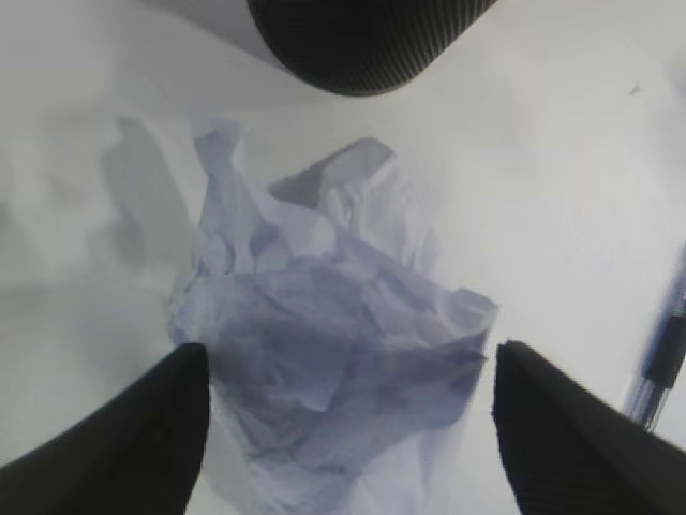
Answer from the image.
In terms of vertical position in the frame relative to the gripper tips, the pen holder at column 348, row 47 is further up.
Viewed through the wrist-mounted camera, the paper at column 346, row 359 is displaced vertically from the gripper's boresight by 0.4 inches up.
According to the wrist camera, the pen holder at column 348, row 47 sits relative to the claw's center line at 2.7 inches up.
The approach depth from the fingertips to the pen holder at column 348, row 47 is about 2.9 inches.
